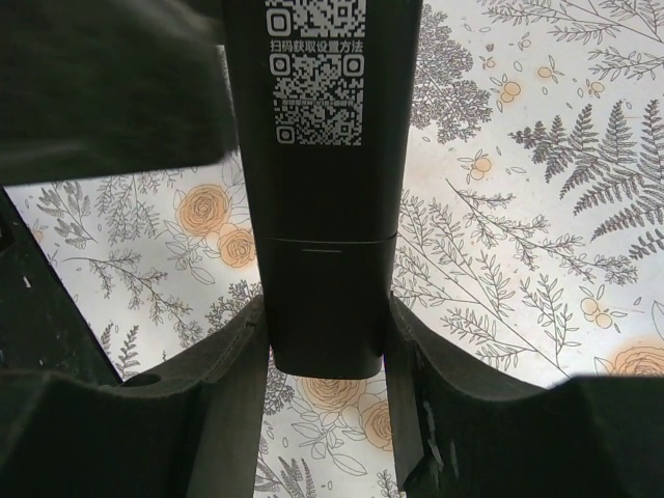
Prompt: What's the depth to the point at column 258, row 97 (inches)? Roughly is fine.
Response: I'd estimate 3 inches.

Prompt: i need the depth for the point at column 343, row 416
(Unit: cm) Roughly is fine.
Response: The depth is 24 centimetres.

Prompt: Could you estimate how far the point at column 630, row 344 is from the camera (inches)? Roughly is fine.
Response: Close to 9 inches.

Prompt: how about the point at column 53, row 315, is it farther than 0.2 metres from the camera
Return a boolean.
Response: True

